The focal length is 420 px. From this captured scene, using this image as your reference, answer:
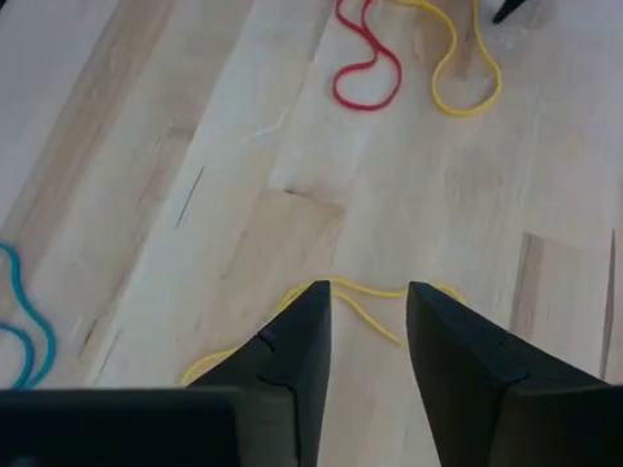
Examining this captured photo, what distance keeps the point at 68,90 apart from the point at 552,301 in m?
0.275

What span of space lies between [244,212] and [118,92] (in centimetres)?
10.2

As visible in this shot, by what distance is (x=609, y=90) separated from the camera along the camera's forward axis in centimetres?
22.6

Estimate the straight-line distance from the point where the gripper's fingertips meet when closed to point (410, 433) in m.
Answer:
0.102

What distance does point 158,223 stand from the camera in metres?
0.213

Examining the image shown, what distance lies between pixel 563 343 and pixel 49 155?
0.271 metres

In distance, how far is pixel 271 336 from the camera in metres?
0.074

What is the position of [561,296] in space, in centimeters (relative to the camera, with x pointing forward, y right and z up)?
(19.4, 11.9, -3.0)

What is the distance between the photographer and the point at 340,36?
0.244 m

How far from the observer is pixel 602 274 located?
196mm

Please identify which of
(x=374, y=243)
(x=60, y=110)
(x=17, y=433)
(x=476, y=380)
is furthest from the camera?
(x=60, y=110)

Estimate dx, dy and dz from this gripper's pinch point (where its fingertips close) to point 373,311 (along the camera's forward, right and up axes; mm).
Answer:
(87, 12, -18)

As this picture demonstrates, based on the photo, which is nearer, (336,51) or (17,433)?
(17,433)

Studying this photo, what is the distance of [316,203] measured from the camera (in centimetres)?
21.3

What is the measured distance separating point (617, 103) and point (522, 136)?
6.1cm

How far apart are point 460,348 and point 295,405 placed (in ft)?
0.114

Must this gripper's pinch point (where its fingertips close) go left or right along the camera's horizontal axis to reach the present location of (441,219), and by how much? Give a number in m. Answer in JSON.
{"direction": "right", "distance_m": 0.048}

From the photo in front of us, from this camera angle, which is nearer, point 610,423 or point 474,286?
point 610,423

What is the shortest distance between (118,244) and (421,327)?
16.7 centimetres

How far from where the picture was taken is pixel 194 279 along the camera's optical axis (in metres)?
0.204

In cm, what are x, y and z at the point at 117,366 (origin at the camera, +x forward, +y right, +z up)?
(19.3, -8.6, -5.9)

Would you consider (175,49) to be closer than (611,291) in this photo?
No

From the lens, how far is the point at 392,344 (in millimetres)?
191

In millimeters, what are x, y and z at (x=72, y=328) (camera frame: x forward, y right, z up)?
(199, -109, -44)

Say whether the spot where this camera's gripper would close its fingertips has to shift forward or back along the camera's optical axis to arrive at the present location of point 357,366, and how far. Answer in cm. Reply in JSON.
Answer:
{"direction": "forward", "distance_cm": 8.0}

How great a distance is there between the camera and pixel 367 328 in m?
0.194

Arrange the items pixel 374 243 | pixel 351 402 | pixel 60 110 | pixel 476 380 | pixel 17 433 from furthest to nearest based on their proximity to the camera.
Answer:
pixel 60 110, pixel 374 243, pixel 351 402, pixel 476 380, pixel 17 433
